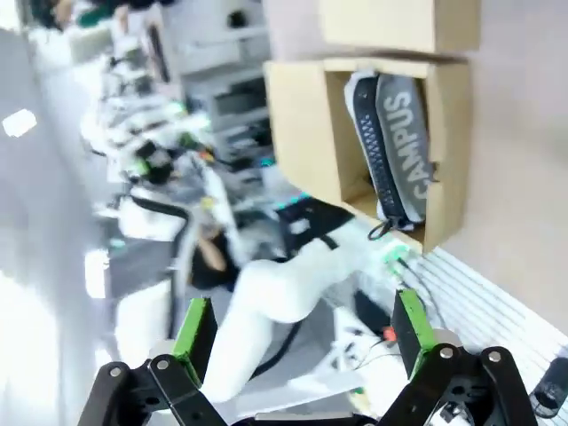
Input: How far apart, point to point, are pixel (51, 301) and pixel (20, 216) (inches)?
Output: Around 34.0 inches.
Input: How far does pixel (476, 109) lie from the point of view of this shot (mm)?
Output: Around 323 millimeters.
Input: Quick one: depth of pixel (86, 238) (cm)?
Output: Around 418.4 centimeters.
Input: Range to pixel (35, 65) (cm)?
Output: Around 384.7 centimeters.
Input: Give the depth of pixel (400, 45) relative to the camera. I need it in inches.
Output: Around 11.0 inches.
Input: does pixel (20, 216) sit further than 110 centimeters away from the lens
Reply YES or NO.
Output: YES.
